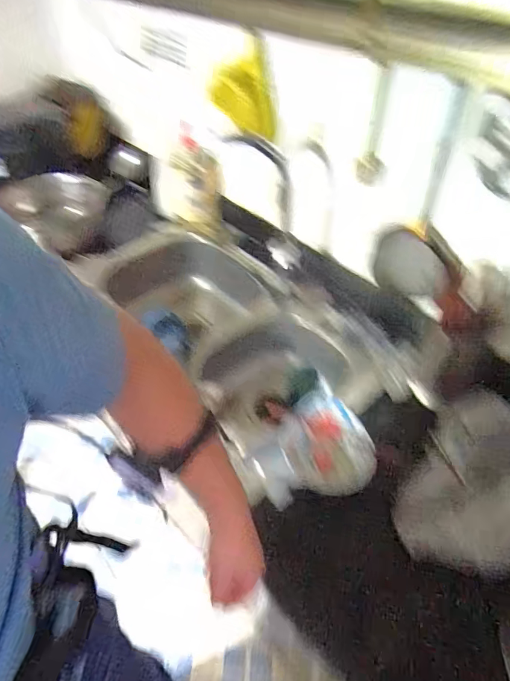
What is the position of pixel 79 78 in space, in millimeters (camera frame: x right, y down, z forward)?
(-605, -900, 1500)

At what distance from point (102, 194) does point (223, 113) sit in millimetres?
443

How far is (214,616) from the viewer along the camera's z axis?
123.3 centimetres

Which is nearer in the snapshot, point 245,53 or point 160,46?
point 245,53

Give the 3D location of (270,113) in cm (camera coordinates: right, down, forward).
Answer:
(3.2, -47.8, 91.8)

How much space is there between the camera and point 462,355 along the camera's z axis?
0.844 metres

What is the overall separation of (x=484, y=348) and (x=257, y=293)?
1.843 feet

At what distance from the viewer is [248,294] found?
117.8 centimetres

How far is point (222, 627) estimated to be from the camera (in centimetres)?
122.0

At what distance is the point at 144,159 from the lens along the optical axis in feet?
4.822

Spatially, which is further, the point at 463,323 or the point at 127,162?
the point at 127,162

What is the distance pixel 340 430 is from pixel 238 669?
869mm

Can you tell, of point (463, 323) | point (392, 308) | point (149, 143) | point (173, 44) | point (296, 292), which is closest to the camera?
point (463, 323)

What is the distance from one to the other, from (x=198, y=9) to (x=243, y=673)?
54.76 inches

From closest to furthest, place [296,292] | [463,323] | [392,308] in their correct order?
1. [463,323]
2. [392,308]
3. [296,292]

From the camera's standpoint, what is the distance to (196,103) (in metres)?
1.158

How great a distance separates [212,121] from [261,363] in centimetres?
60.9

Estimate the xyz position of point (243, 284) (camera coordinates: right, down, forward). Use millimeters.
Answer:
(-32, -151, 1181)

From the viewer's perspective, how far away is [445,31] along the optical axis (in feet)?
0.842

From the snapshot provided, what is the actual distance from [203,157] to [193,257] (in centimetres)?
26.8

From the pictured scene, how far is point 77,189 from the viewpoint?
4.116 feet

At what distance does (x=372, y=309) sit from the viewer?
0.945 meters

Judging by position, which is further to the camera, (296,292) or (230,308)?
(230,308)
